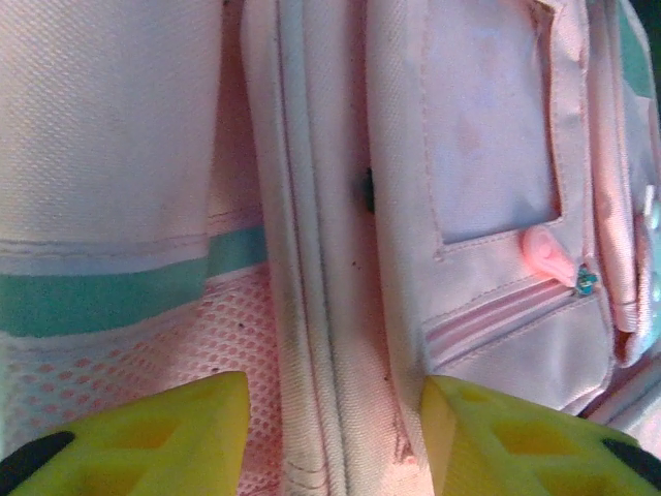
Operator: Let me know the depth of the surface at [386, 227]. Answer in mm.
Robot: It's roughly 93 millimetres from the lens.
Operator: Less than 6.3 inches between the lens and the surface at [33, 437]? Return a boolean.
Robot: True
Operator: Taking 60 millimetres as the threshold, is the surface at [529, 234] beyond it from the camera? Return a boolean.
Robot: True
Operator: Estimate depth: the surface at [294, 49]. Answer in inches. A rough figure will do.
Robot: 3 inches.
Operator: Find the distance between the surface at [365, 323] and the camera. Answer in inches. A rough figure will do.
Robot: The camera is 4 inches from the surface at [365, 323].
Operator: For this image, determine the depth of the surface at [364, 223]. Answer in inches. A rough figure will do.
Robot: Its depth is about 4 inches.
